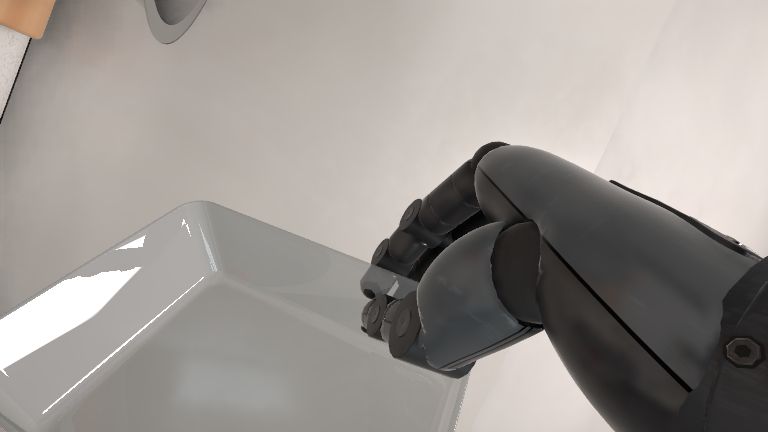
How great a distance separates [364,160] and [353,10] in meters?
0.151

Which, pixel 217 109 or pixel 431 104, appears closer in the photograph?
pixel 217 109

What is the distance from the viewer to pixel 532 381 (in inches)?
24.51

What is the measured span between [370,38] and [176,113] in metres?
0.203

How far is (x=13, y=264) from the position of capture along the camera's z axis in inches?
12.11

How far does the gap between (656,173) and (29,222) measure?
833mm

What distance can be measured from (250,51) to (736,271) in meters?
0.373

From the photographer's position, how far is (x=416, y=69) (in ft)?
1.335

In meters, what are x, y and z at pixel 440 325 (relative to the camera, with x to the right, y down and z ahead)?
(0.015, 0.030, 0.098)

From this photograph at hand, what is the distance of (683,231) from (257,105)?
1.164ft

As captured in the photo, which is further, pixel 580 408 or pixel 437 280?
pixel 580 408

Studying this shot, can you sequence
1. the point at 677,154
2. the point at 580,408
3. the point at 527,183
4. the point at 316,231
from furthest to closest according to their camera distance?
the point at 580,408
the point at 677,154
the point at 316,231
the point at 527,183

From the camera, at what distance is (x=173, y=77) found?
1.053 ft

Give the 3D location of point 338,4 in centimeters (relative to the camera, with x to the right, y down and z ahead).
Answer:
(-4.5, -21.0, 36.0)

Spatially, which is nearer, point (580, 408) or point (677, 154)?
point (677, 154)

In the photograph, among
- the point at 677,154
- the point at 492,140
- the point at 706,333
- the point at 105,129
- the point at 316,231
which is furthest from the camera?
the point at 677,154

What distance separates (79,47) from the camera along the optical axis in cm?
29.2

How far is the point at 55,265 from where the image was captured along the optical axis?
12.57 inches

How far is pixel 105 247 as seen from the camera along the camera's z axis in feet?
1.085

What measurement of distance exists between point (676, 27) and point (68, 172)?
0.802 m

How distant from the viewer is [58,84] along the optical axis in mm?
292

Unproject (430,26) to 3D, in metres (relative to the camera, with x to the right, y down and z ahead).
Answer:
(0.051, -0.210, 0.401)

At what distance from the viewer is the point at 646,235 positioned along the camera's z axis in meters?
0.064
